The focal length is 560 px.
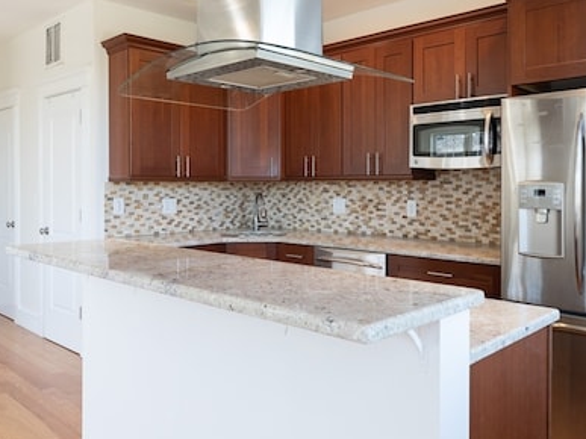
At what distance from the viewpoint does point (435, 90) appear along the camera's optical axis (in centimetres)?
354

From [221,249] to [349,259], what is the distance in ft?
3.44

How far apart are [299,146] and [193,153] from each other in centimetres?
84

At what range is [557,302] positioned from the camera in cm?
263

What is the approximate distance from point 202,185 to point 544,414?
12.0 ft

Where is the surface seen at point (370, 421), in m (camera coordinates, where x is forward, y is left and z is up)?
(1.37, -0.19, -0.49)

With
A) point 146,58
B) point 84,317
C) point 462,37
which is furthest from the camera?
point 146,58

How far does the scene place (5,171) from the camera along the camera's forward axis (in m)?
5.50

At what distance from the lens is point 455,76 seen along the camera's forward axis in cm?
343

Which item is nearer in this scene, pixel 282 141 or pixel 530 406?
pixel 530 406

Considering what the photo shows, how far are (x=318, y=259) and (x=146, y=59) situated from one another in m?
1.92

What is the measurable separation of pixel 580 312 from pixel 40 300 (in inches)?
167

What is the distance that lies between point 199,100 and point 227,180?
79 cm

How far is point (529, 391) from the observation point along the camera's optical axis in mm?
1665

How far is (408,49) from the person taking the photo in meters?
3.68

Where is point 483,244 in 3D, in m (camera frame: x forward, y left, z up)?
(3.65, -1.26, -0.16)

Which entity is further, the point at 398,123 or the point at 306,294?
the point at 398,123

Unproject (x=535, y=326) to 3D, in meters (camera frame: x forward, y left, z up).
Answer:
(1.59, -0.69, -0.30)

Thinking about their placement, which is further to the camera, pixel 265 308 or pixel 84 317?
pixel 84 317

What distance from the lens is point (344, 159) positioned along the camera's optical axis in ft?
13.5

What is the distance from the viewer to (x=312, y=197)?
4837 mm

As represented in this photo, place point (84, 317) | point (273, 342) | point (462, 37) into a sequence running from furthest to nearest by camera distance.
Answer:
1. point (462, 37)
2. point (84, 317)
3. point (273, 342)

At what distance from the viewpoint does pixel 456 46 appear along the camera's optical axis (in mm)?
3412
